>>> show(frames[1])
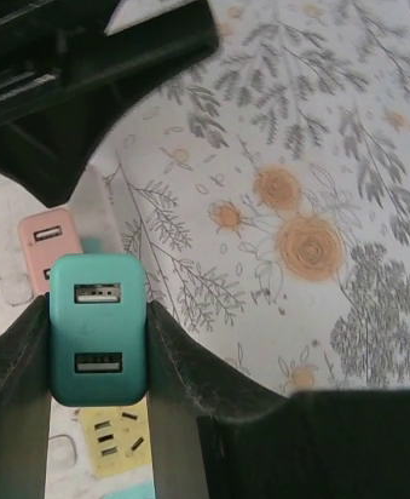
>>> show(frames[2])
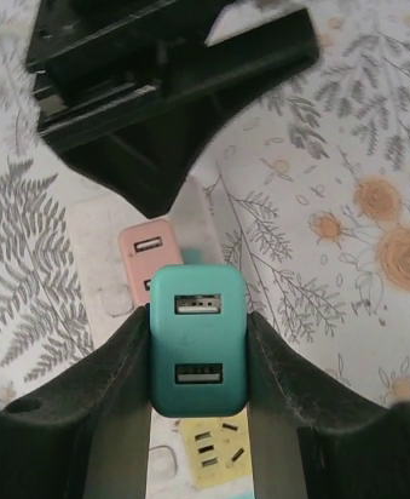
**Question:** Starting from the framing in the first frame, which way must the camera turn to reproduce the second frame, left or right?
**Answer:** Left.

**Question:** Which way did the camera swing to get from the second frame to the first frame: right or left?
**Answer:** Right.

